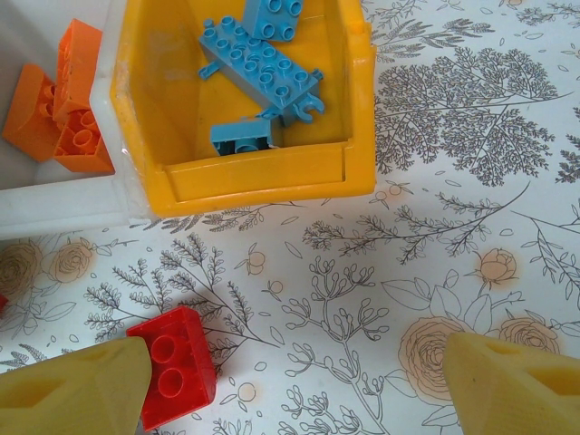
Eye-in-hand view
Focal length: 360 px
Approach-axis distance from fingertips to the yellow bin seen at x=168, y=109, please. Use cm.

About 14.0 cm.

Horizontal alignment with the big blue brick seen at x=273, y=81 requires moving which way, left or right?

Left.

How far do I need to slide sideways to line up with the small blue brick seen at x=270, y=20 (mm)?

Left 14 mm.

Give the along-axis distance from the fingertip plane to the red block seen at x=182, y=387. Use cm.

About 4.4 cm.

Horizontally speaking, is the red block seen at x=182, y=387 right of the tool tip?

No.

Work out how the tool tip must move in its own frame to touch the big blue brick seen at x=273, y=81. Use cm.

Left 1.2 cm, then up 5.5 cm, then forward 17.2 cm.

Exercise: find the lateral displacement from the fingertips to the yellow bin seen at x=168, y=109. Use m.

Left 0.071 m.

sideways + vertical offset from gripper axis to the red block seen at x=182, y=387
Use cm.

Left 5.1 cm, then down 6.7 cm.

